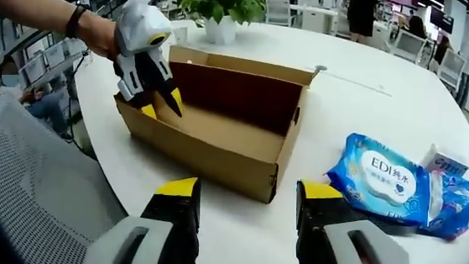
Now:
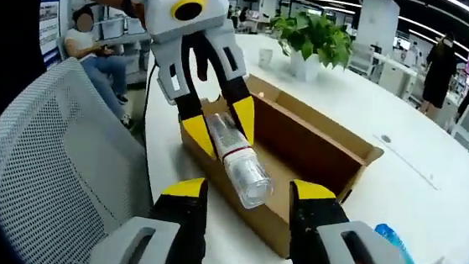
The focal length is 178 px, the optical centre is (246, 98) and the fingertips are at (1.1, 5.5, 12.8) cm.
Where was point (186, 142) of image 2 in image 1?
[134, 130]
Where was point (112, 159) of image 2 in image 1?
[79, 186]
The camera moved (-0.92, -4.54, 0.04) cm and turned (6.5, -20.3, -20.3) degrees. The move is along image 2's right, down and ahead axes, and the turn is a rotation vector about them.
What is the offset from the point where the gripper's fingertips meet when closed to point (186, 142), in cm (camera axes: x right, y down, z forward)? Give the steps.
Same point in image 1: (134, 130)
Lens distortion: too large to triangulate
Estimated depth ≈ 32.4 cm
Right of the camera ≈ -11.6 cm
Down from the camera ≈ 8.6 cm
Offset = (right, down, depth) - fingertips = (-11.6, 8.6, 32.4) - (1.1, 5.5, 12.8) = (-12.7, 3.1, 19.6) cm
Between the fingers? no
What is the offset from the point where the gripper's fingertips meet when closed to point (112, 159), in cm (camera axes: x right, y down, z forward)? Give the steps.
Same point in image 1: (79, 186)
Lens distortion: too large to triangulate
Estimated depth ≈ 21.1 cm
Right of the camera ≈ -21.2 cm
Down from the camera ≈ 9.7 cm
Offset = (right, down, depth) - fingertips = (-21.2, 9.7, 21.1) - (1.1, 5.5, 12.8) = (-22.3, 4.2, 8.3) cm
Between the fingers? no
